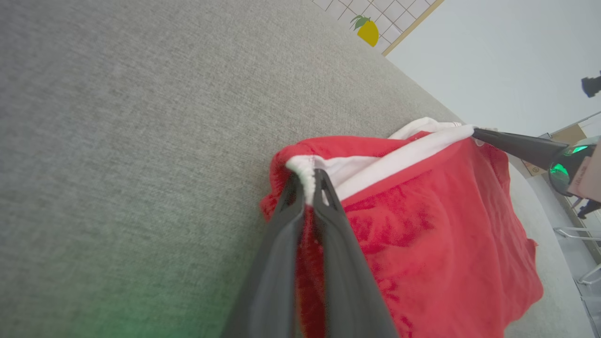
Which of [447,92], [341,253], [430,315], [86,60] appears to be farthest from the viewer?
[447,92]

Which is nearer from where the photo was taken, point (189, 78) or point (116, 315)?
point (116, 315)

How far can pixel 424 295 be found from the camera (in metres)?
0.120

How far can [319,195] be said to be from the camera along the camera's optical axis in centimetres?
8.8

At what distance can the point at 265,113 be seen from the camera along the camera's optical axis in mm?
130

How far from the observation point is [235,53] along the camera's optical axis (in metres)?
0.137

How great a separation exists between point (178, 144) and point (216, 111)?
1.03 inches

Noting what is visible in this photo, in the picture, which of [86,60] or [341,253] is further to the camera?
[86,60]

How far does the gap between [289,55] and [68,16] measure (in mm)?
120

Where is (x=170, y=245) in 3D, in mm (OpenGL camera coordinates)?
(-47, -31, -82)

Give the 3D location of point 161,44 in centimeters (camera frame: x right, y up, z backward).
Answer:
(-6.8, 5.8, -11.3)

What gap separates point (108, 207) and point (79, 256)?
1.7 cm

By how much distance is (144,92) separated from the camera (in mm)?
98

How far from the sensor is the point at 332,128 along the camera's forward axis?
0.516ft

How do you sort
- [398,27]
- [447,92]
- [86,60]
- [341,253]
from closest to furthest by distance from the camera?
[341,253] → [86,60] → [398,27] → [447,92]

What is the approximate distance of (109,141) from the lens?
0.084m

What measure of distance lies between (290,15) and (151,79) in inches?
5.66

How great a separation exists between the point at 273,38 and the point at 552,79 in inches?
53.22

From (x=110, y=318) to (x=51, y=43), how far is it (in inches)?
4.14

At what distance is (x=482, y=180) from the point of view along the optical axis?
0.231 meters

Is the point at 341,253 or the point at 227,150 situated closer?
the point at 341,253

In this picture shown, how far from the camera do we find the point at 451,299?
0.136 meters

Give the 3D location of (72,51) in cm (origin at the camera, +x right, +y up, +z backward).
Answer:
(-9.2, 4.4, -8.9)
